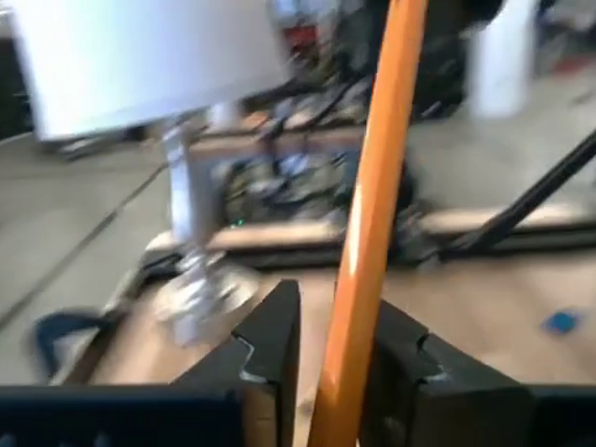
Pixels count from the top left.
Prompt: is the camera less than 29 cm away from the spot at pixel (x=523, y=374)
Yes or no?
Response: No

Prompt: When you look at this picture and think about how far things are from the camera, which would you say is nearer, the spot at pixel (x=137, y=282) or the orange pencil seen at (x=368, y=213)?
Response: the orange pencil seen at (x=368, y=213)

Prompt: Estimate the camera's range to the spot at pixel (x=577, y=233). I need it in cm.
Response: It's roughly 63.7 cm from the lens.

Prompt: Tell me the distance from the camera to the spot at pixel (x=198, y=353). I need it in cm.
Response: The spot at pixel (x=198, y=353) sits about 47.9 cm away.

Prompt: Could you estimate how far the spot at pixel (x=168, y=51) is from the camera in cm?
Response: 33.5 cm or so.

Prompt: Which of the two, the spot at pixel (x=101, y=304) or the spot at pixel (x=514, y=82), is further from the camera?
Response: Probably the spot at pixel (x=514, y=82).

Prompt: Any idea how far the spot at pixel (x=168, y=51) is from the orange pencil seen at (x=368, y=213) in cm?
Response: ~31.5 cm

